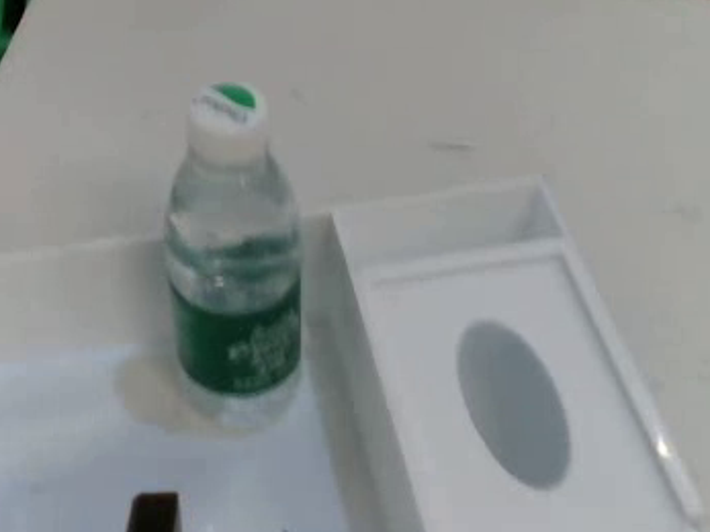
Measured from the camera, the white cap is 19.1 inches away.
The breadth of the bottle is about 2.3 inches.
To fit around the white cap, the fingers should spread 1.2 inches.
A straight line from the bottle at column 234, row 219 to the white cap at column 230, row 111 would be 1.9 inches long.
